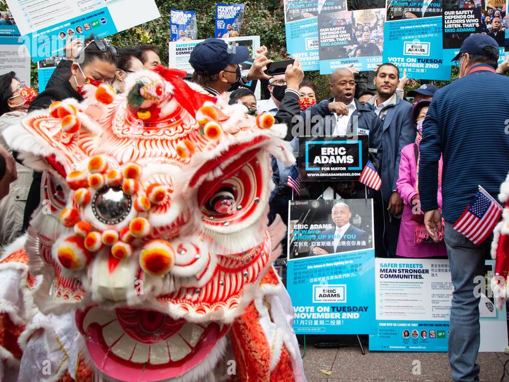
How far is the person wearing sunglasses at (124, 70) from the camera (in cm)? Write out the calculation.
Edge pixels: (122, 48), (122, 92)
Actual span: about 31.4 cm
Span in the image = 92 - 48 = 44 px
Focal length: about 650 px
Distance from the camera = focal length * actual span / span in the image = 650 * 31.4 / 44 = 463.9 cm
